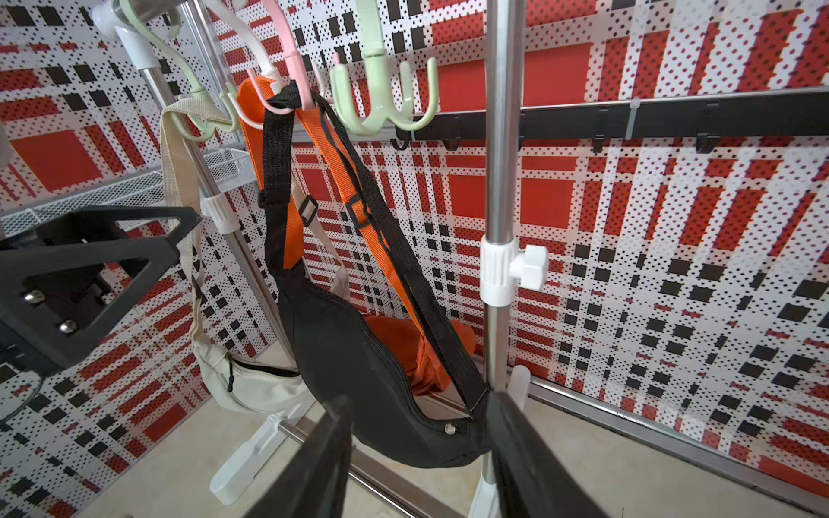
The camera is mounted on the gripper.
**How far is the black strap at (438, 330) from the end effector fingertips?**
It measures 16.9 cm.

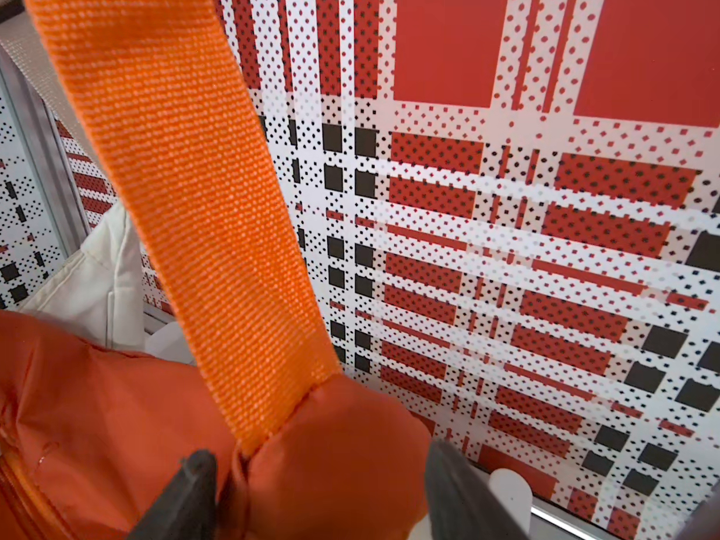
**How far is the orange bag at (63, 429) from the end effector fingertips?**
It measures 18.7 cm.

